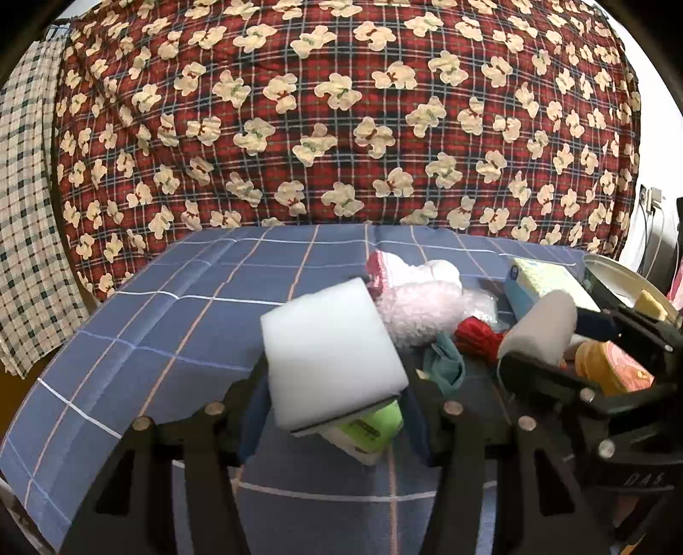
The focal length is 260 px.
Prompt: What's the grasp width for the white sponge block at (x=335, y=365)?
[1] 10 centimeters [2] 17 centimeters [3] 5 centimeters [4] 3 centimeters
Response: 3

Prompt: What is the depth value of the white sponge block at (x=335, y=365)?
[1] 15 centimeters [2] 10 centimeters
Response: 2

Prompt: From where this photo was taken, how far away is the blue checked cloth at (x=167, y=346)?
[1] 120 centimeters [2] 37 centimeters [3] 21 centimeters [4] 67 centimeters
Response: 3

